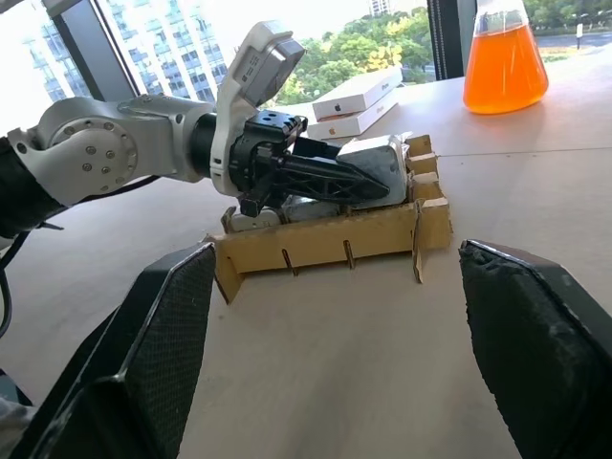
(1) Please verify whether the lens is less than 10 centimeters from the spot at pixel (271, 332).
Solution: no
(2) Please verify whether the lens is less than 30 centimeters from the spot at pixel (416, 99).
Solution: no
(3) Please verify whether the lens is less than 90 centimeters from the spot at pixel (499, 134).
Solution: yes
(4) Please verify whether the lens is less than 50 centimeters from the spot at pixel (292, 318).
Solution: yes
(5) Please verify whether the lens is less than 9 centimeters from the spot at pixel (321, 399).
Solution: no
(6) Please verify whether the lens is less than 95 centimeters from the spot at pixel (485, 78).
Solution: yes
